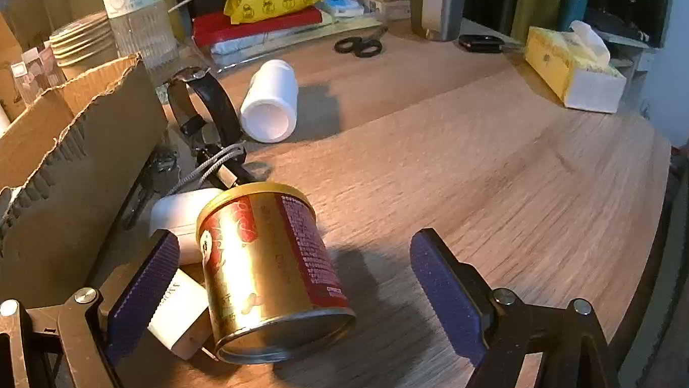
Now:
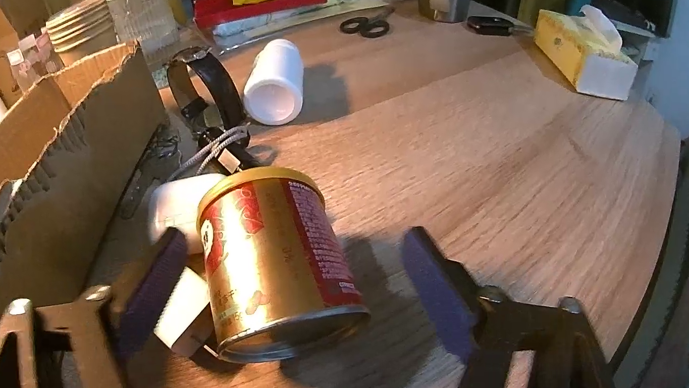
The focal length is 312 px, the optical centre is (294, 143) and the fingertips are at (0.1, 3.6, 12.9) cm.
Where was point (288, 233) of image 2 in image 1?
[280, 242]
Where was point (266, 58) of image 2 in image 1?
[262, 78]
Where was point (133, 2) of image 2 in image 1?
[134, 20]
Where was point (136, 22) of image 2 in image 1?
[137, 39]
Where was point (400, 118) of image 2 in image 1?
[391, 136]
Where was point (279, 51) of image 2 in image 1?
[275, 71]
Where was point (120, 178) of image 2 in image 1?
[121, 190]
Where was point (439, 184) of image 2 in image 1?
[428, 198]
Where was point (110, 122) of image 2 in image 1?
[111, 133]
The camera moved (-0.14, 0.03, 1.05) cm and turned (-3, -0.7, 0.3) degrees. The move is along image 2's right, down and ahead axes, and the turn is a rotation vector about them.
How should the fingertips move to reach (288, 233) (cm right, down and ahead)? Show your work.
Match in image 1: (280, 242)
Lens distortion: small
With the camera's turn undone = (280, 242) rotated by (3, 0.7, -0.3) degrees = (284, 224)
Parallax in y = 224 - 233 = -9 px, too small to triangulate
Depth by eye ≈ 9.9 cm
Right of the camera = (x - centre x) · depth / focal length = (288 - 294) · 9.9 / 312 = -0.2 cm
Down from the camera = (y - centre y) · depth / focal length = (233 - 143) · 9.9 / 312 = 2.9 cm
Offset = (right, down, depth) - fingertips = (-0.2, 2.9, 9.9) - (0.1, 3.6, 12.9) = (-0.3, -0.7, -3.0) cm
Between the fingers? maybe
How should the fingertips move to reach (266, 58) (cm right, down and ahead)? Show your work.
Match in image 1: (262, 78)
Lens distortion: small
With the camera's turn undone = (262, 78) rotated by (3, 0.7, -0.3) degrees = (265, 61)
Parallax in y = 61 - 58 = 3 px, too small to triangulate
Depth by eye ≈ 22.7 cm
Right of the camera ≈ -2.0 cm
Down from the camera ≈ -6.4 cm
Offset = (right, down, depth) - fingertips = (-2.0, -6.4, 22.7) - (0.1, 3.6, 12.9) = (-2.1, -10.0, 9.8) cm
Between the fingers? no
